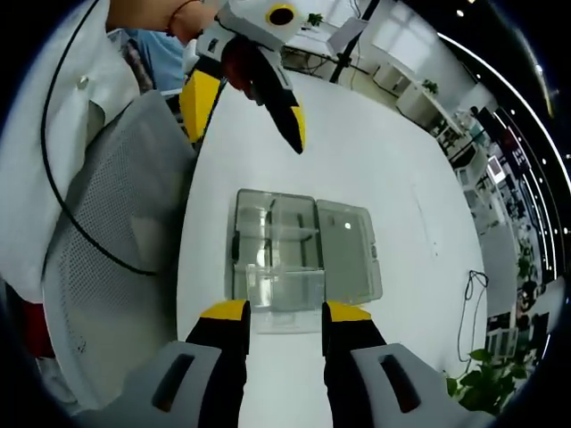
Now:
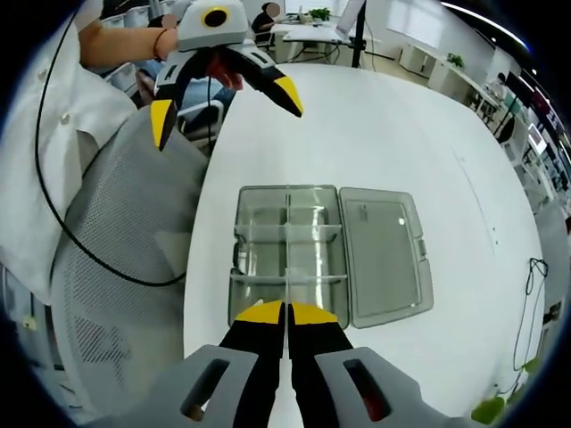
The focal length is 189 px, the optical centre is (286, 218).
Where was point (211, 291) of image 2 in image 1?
[204, 277]
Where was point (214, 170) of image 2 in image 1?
[205, 166]
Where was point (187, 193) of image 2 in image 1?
[179, 184]
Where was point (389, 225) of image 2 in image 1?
[350, 232]
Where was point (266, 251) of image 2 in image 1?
[253, 245]
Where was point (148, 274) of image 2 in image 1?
[145, 261]
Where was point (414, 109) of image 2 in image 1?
[382, 134]
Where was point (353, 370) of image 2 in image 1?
on the gripper
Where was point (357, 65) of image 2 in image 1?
[336, 79]
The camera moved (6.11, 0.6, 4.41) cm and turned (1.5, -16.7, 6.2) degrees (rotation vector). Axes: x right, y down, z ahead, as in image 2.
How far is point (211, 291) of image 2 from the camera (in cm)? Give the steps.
Match in image 1: (204, 277)
Lens distortion: too large to triangulate
Estimated depth ≈ 20.9 cm
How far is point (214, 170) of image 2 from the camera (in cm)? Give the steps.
Match in image 1: (205, 166)
Lens distortion: too large to triangulate
Estimated depth ≈ 29.2 cm
